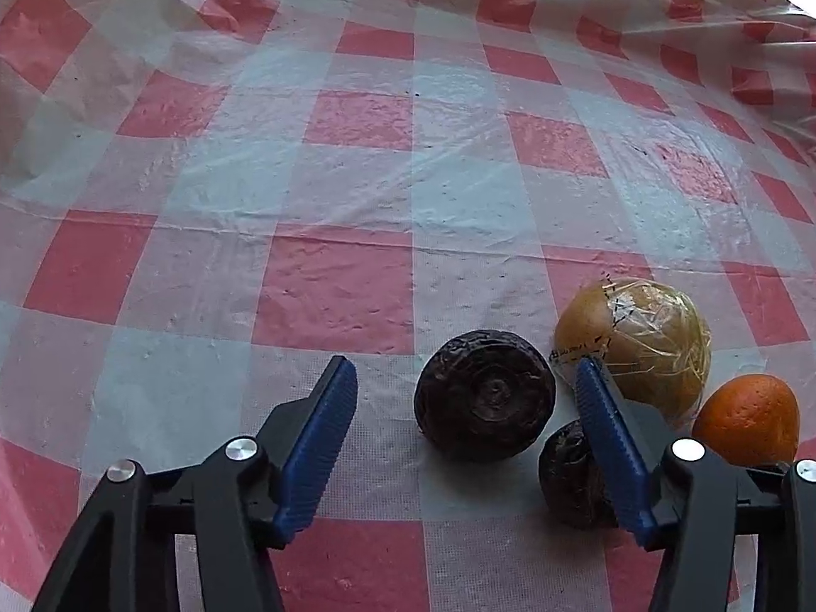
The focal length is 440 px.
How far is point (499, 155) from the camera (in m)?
0.232
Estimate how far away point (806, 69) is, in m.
0.409
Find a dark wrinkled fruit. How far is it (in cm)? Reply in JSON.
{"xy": [487, 391], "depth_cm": 11.9}
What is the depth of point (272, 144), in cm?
19.9
